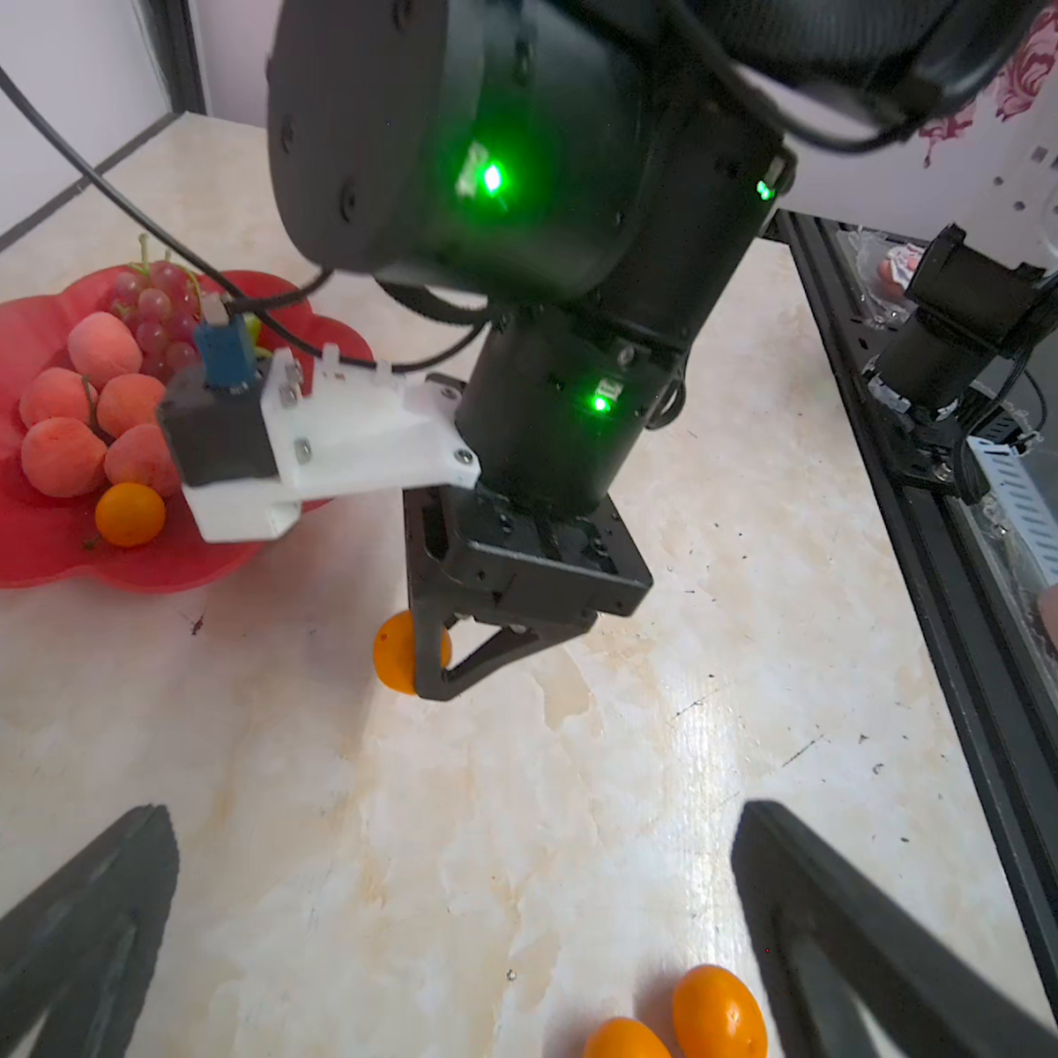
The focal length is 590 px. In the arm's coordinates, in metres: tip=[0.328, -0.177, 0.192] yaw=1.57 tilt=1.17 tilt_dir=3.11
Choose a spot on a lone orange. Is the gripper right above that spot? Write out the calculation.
Lone orange: at (128, 515)
Going straight down, the gripper lands at: (416, 962)
Error right in the picture ≈ -0.156 m
Error up in the picture ≈ 0.175 m
Picture right, in the arm's axes = (cos(yaw), sin(yaw)) = (cos(1.57), sin(1.57)) = (0.001, 1.000)
Picture up, in the arm's axes = (-sin(yaw), cos(yaw)) = (-1.000, 0.001)
Move = error right * picture right + error up * picture up = -0.156 * (0.001, 1.000) + 0.175 * (-1.000, 0.001) = (-0.175, -0.156) m
Target = tip + move = (0.328, -0.177) + (-0.175, -0.156) = (0.153, -0.333) m
Length of the move = sqrt((-0.175)^2 + (-0.156)^2) = 0.234 m
Lined up (within 0.02 m)? 0.234 >= 0.02, so no
